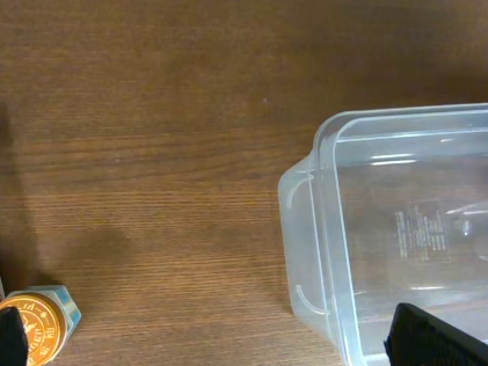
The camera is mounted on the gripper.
By how much, and which way, is the container @ (43, 302) off to the side of the gripper in millimetres?
=> left by 86
